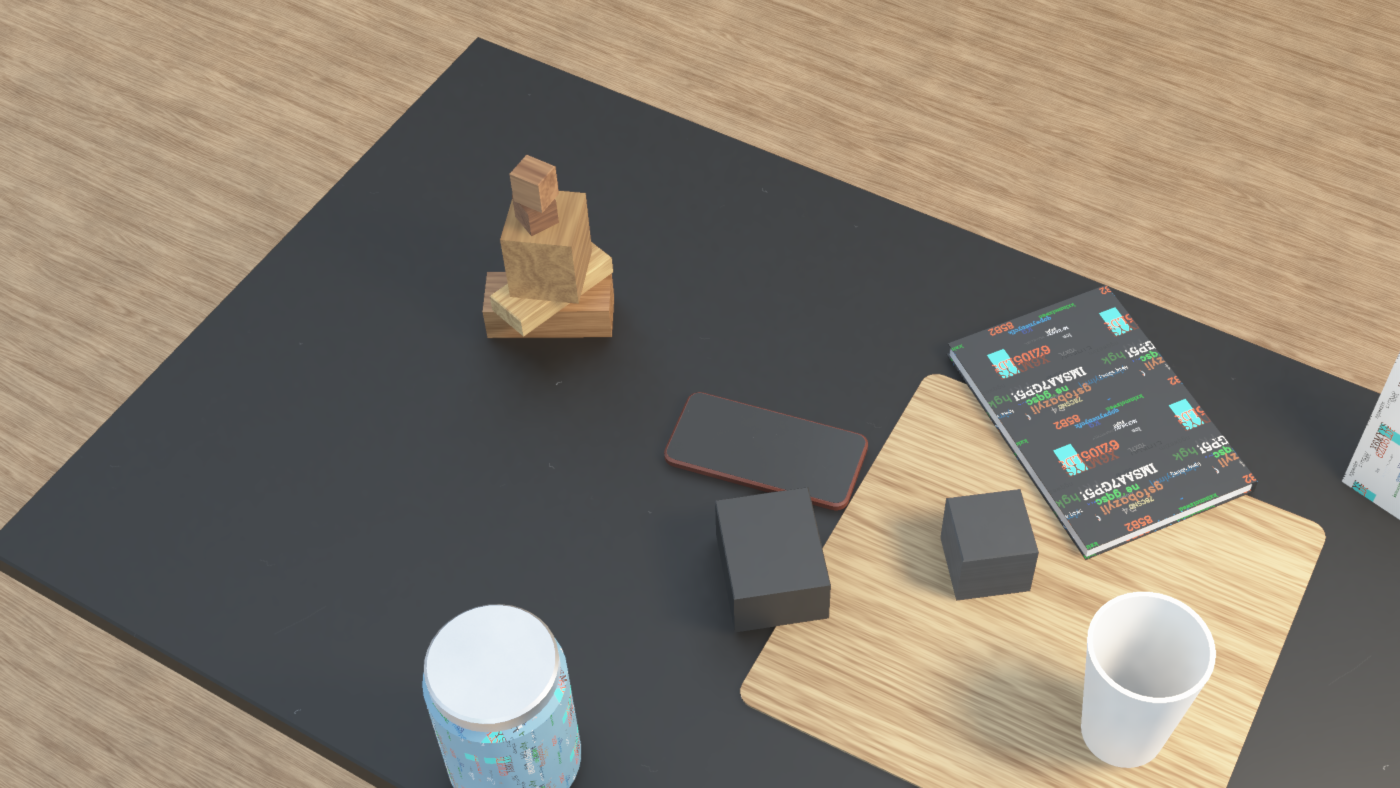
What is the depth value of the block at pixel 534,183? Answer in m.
Approximately 1.28 m.
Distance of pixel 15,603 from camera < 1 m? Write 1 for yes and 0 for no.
0
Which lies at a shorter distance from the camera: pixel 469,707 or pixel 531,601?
Pixel 469,707.
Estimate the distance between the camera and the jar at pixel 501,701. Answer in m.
Approximately 1.07 m.
